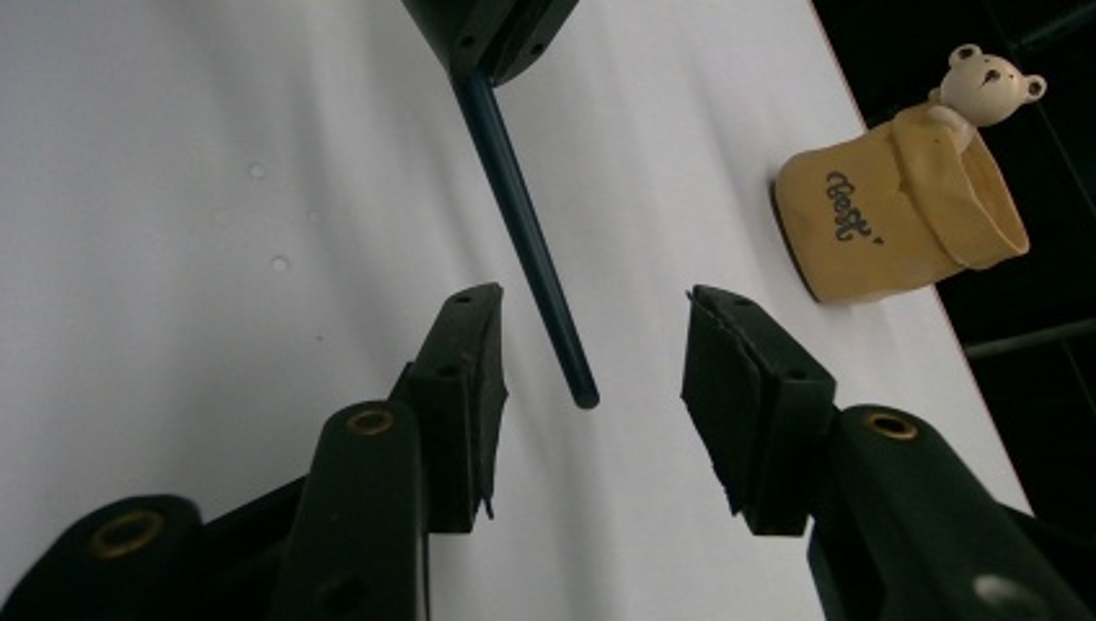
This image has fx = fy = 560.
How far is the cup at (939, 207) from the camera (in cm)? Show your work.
True size: about 7.3 cm
Opposite edges: (884, 122), (978, 267)
Size in the image = sqrt((978 - 884)^2 + (267 - 122)^2) = 173 px
Distance from the camera = focal length * true size / size in the image = 560 * 7.3 / 173 = 23.6 cm
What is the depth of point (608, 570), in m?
0.143
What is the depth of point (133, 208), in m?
0.104
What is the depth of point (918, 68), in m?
1.521
